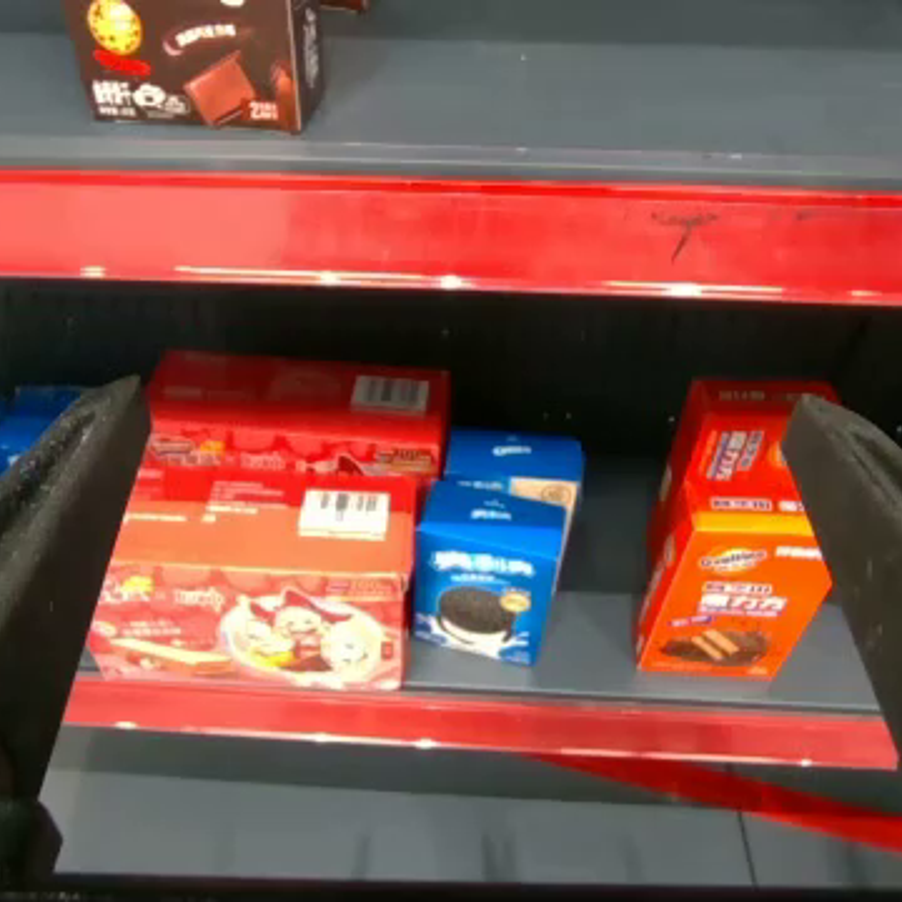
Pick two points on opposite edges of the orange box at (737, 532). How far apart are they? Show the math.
Real span ~ 21.2 cm
Edges: (727, 676), (749, 381)
Span in the image = sqrt((749 - 727)**2 + (676 - 381)**2) = 296 px
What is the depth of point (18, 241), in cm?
31.8
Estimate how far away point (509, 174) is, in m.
0.293
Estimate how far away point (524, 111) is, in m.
0.333
